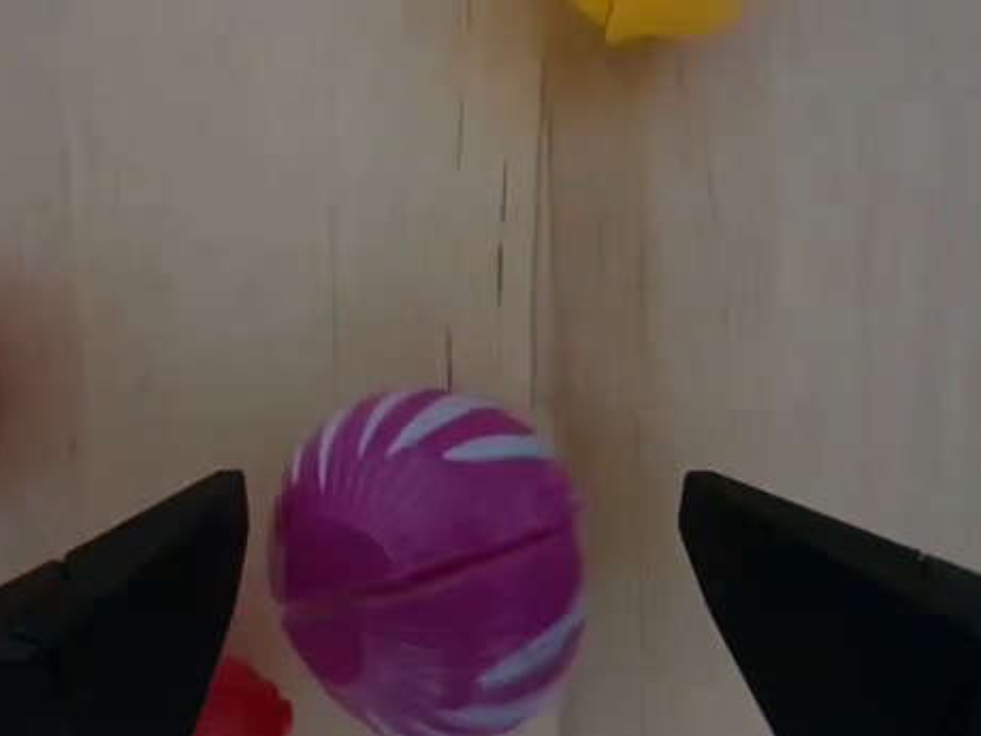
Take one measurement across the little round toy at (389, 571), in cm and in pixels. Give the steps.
True span: about 4.3 cm
Edge pixels: (272, 577), (581, 563)
Apparent span = sqrt((581 - 272)^2 + (577 - 563)^2) = 309 px
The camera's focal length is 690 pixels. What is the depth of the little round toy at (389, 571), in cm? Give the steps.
Depth = focal length * true span / apparent span = 690 * 4.3 / 309 = 9.6 cm
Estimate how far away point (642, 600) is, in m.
0.138
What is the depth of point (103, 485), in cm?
13.2
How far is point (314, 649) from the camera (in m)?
0.096
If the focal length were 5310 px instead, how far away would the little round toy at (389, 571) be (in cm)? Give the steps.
Depth = focal length * true span / apparent span = 5310 * 4.3 / 309 = 73.9 cm
